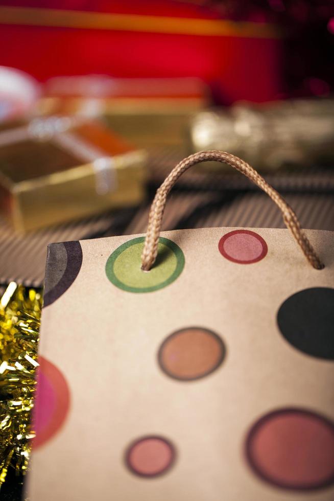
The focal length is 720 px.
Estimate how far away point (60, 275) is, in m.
0.281
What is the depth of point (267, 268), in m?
0.277
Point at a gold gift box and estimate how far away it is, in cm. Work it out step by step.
Pixel: (131, 105)
Edges: (45, 95), (206, 106)
Apparent size = sqrt((206 - 45)^2 + (106 - 95)^2) = 161 px
Physical size: about 12.0 cm
Depth = focal length * physical size / apparent size = 720 * 12.0 / 161 = 53.7 cm
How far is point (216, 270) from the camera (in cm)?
27.7
